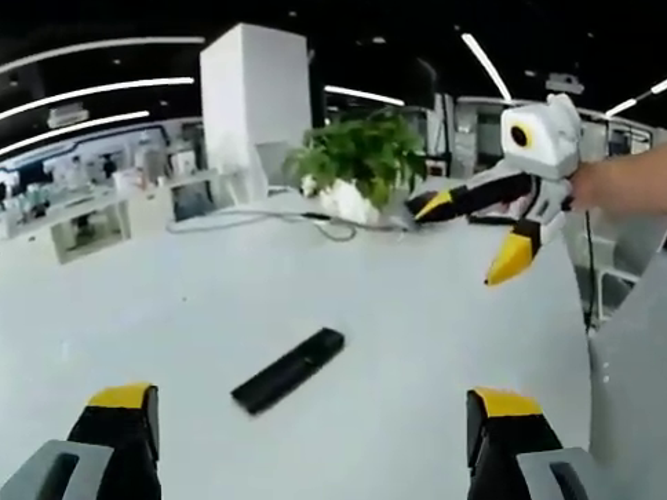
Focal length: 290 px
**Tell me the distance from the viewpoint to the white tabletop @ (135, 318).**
38.6 cm

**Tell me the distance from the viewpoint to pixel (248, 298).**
45.4 cm

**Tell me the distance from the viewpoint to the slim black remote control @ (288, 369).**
28.8 cm

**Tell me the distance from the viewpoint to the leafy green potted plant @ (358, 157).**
68.2 cm

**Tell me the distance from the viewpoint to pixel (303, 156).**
72.3 cm

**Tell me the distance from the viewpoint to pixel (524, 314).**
35.5 cm

